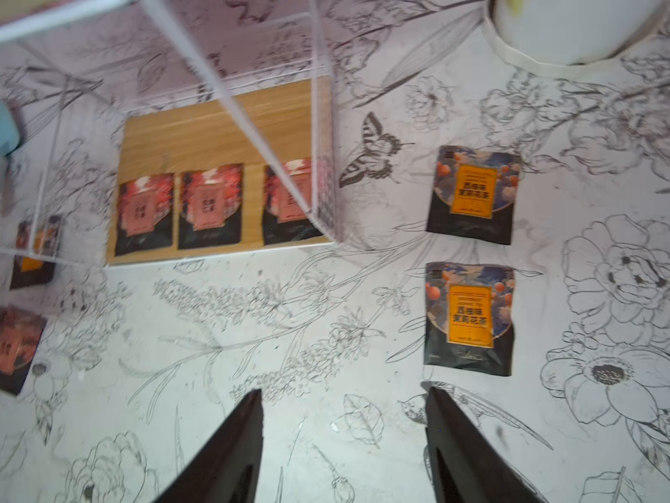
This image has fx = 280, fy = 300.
### For this image, determine the depth of the spot at (274, 232). Measure in cm. Tell me briefly.
30.3 cm or so.

### Check which of the spot at (438, 27) and the spot at (66, 157) is farther from the camera. Tell me briefly.
It's the spot at (66, 157).

### If you stretched a string from the spot at (516, 227) straight to the spot at (294, 162), how long would it be (cm)? Tell me briefly.
Estimated: 23.6 cm.

### Which is more close to camera, the spot at (137, 95) or the spot at (294, 162)? Tell me briefly.
Should be the spot at (294, 162).

### At what distance from the camera does the spot at (516, 227) appear (cm)? Tell me briefly.
About 26.4 cm from the camera.

### What distance is the spot at (426, 66) from the camera at (cm)? Tell me briefly.
Roughly 31.7 cm.

